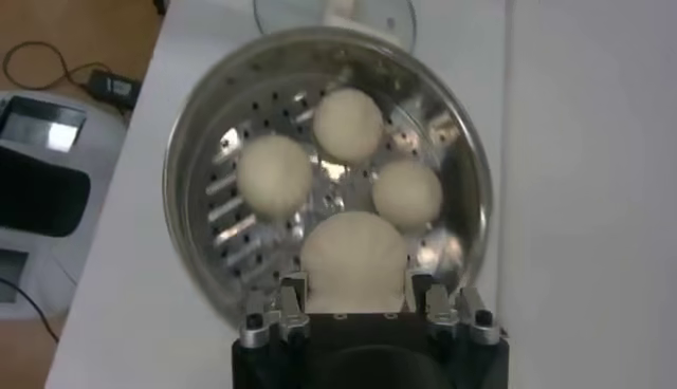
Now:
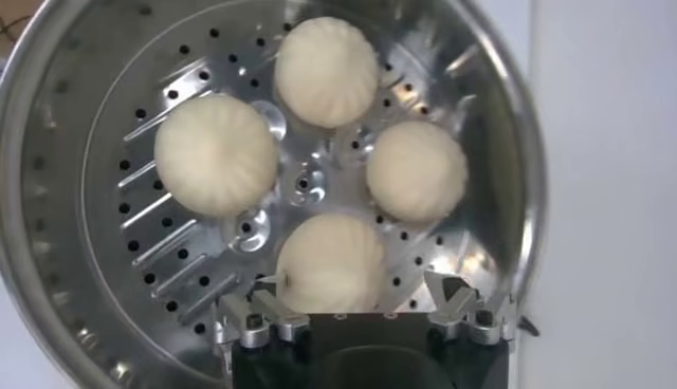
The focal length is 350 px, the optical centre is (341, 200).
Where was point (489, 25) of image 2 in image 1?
[455, 100]
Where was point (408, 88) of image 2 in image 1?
[404, 136]
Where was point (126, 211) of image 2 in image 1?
[211, 207]
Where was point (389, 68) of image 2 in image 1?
[391, 122]
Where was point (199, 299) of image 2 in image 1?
[255, 271]
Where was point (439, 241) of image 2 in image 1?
[423, 243]
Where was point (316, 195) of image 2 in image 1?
[337, 205]
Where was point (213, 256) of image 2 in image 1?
[265, 242]
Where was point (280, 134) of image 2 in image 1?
[315, 163]
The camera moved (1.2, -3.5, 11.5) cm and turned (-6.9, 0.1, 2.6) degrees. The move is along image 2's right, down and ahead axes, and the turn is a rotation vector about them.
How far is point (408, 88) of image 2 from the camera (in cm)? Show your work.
In image 1: (404, 136)
Lens distortion: small
Without the rotation = (404, 136) rotated by (6.9, -0.1, -2.6) degrees = (401, 88)
Shift in x = 401 - 408 = -7 px, too small to triangulate
Depth by eye ≈ 28.2 cm
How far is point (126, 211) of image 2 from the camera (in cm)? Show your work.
In image 1: (211, 207)
Lens distortion: small
Without the rotation = (211, 207) rotated by (6.9, -0.1, -2.6) degrees = (209, 171)
Shift in x = 209 - 126 = 83 px
Pixels from centre = 209 - 341 = -132 px
Depth = (focal length × move right - pixels from centre × move ahead) / shift = (350 × 1.2 - (-132) × 11.5) / 83 = (420 - (-1518)) / 83 = 1938 / 83 = 23.3 cm
